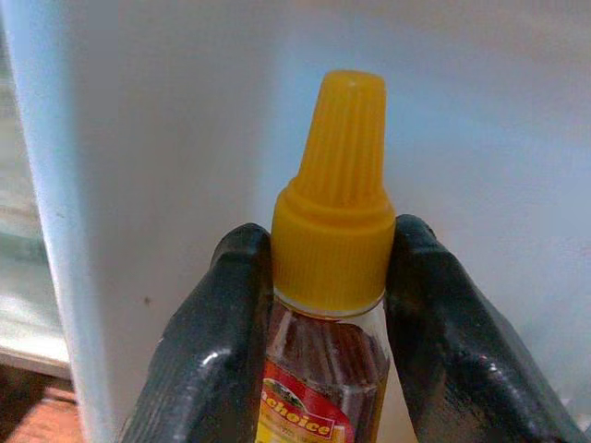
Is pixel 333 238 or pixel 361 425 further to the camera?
pixel 361 425

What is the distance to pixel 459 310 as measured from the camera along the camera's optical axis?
0.062 metres

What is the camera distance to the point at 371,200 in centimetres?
7.4

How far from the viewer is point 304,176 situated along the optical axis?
76mm

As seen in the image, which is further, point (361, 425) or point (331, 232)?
point (361, 425)

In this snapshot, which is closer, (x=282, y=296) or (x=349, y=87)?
(x=349, y=87)

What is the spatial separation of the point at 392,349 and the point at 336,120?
0.183 ft

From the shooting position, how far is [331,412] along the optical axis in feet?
0.299

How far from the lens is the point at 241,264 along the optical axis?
7.4 cm

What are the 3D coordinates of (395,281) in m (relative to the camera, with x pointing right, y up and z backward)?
(0.022, -0.015, -0.084)

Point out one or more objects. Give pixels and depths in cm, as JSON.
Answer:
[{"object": "sauce bottle", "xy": [331, 278], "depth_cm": 7.9}]

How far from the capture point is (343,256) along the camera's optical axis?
76 millimetres

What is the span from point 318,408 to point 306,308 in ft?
0.089

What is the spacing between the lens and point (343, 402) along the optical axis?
0.091m

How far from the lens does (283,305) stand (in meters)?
0.089

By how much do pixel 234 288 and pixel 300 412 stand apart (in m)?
0.045

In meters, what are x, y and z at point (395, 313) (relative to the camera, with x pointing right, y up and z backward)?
(0.023, -0.022, -0.085)
